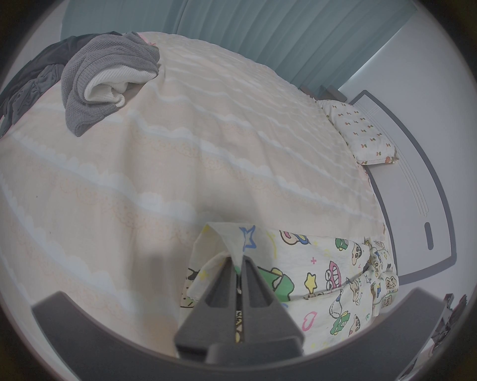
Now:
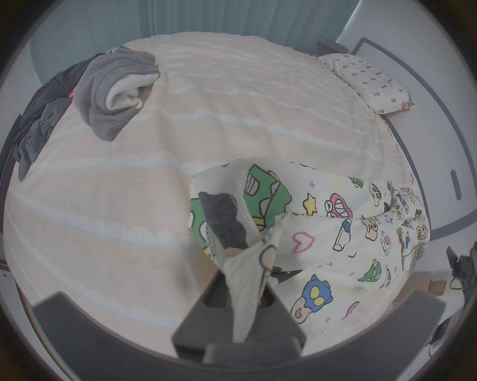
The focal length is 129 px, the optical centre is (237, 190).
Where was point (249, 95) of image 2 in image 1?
[241, 126]
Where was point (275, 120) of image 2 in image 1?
[262, 161]
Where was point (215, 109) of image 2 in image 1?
[198, 132]
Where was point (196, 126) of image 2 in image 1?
[169, 148]
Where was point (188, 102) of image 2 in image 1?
[171, 116]
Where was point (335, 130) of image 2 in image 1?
[321, 179]
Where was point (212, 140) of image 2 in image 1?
[183, 172]
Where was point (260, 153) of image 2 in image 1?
[237, 200]
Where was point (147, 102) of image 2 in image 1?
[130, 102]
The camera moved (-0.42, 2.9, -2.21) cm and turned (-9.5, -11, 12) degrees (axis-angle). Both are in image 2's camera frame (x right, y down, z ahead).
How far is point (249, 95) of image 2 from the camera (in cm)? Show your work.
Match in image 1: (241, 126)
Lens distortion: too large to triangulate
Estimated depth ≈ 18.5 cm
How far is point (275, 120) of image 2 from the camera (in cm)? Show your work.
Match in image 1: (262, 161)
Lens distortion: too large to triangulate
Estimated depth ≈ 17.3 cm
